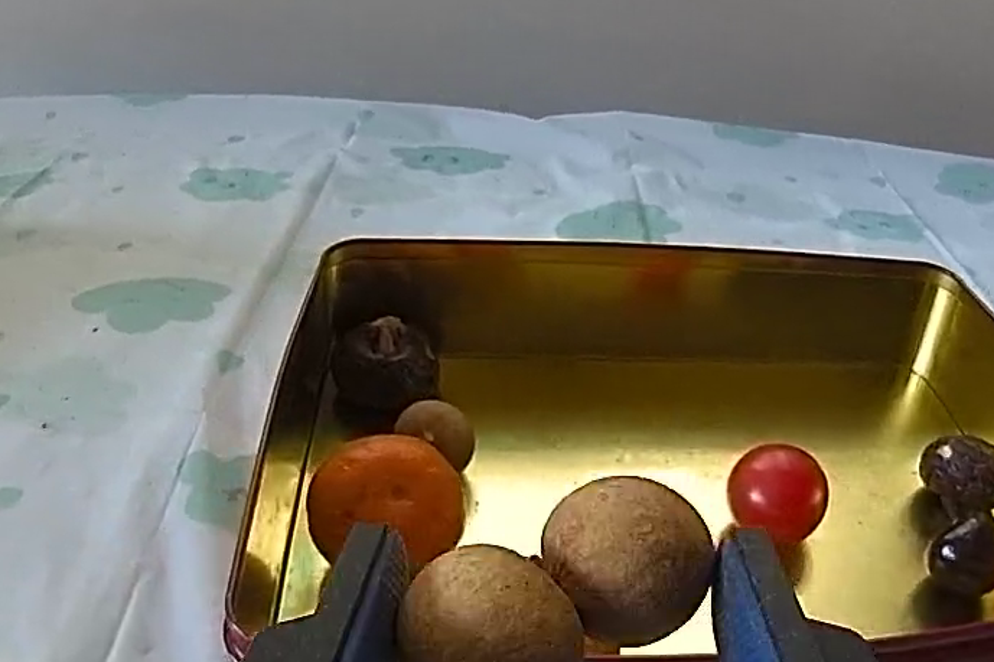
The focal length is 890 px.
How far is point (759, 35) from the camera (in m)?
0.667
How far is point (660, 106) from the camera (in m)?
0.698
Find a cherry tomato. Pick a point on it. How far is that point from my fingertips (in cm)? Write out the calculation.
Where the fingertips would meet: pixel (554, 548), depth ~ 13.1 cm
Cherry tomato: pixel (779, 488), depth ~ 24.5 cm
Forward = object depth - fingertip depth = 24.5 - 13.1 = 11.4 cm
Right of the fingertips ~ 6.4 cm
Down from the fingertips ~ 1.4 cm
Distance = sqrt(forward**2 + right**2 + down**2) = sqrt(11.4**2 + 6.4**2 + 1.4**2) = 13.1 cm
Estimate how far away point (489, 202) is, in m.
0.452
